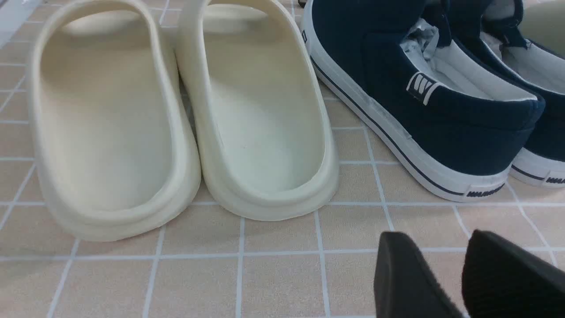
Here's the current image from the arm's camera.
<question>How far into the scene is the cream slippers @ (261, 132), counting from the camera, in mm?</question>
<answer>About 389 mm.</answer>
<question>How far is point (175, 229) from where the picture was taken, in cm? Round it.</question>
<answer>32 cm from the camera.</answer>
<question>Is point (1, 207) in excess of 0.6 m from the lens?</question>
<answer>no</answer>
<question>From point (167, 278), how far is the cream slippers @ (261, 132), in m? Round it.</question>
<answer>It's about 0.16 m.</answer>
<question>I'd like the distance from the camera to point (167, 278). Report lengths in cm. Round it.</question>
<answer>Around 29 cm.</answer>
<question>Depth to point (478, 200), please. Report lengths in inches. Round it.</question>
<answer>Roughly 14 in.</answer>
